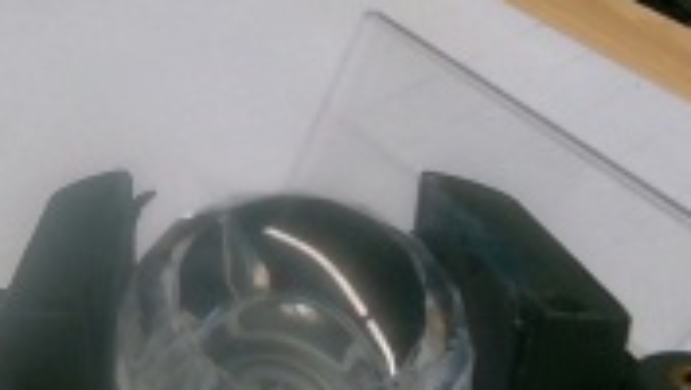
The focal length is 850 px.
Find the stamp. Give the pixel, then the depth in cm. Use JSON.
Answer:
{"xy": [286, 352], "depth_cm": 8.4}

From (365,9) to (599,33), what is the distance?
0.461 ft

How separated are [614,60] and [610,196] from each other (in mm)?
270

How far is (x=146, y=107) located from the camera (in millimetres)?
388

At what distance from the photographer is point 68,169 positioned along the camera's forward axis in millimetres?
349

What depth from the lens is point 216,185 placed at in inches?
13.92

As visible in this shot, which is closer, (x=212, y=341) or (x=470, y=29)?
(x=212, y=341)

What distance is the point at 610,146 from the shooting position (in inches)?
16.14

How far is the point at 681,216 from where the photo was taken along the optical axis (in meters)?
0.240

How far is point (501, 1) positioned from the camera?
0.495 m

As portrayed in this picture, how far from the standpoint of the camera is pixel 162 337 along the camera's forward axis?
0.271ft

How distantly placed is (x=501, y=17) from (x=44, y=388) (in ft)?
1.440

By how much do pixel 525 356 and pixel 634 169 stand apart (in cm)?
33.8

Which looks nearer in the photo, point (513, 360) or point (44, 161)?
point (513, 360)

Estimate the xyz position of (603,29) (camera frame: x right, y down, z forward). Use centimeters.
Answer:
(14.5, -9.5, 52.2)

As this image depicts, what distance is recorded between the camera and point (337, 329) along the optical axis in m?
0.086

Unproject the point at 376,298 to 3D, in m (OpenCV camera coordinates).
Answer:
(0.003, 0.011, 0.087)
